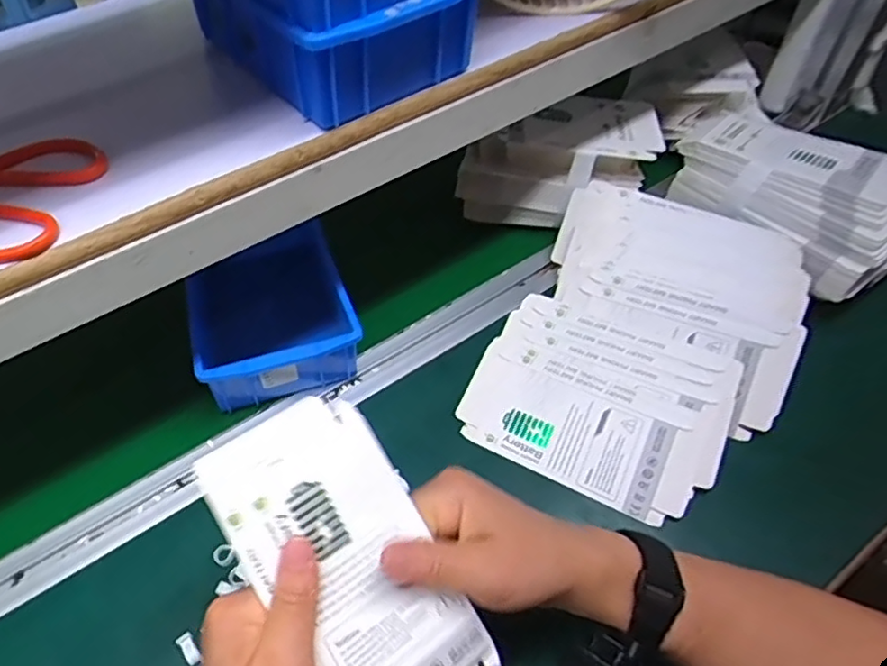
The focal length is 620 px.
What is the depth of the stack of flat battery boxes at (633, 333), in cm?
52.2
